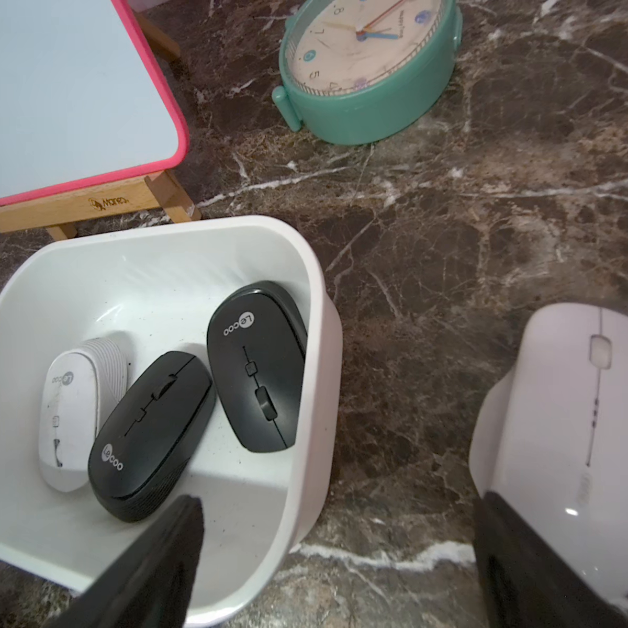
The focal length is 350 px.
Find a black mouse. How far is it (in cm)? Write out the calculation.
Pixel: (152, 430)
Edge pixels: (113, 409), (189, 458)
Span in the image = sqrt((189 - 113)**2 + (458 - 409)**2) = 90 px
Real span ~ 5.6 cm
Distance = focal length * real span / span in the image = 350 * 5.6 / 90 = 21.8 cm
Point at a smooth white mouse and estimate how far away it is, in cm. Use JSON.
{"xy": [574, 439], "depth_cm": 13.4}
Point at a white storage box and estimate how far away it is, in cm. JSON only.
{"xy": [138, 286], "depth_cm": 26.8}
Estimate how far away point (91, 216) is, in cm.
27.0
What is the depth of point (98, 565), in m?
0.173
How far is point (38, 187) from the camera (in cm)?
29.1
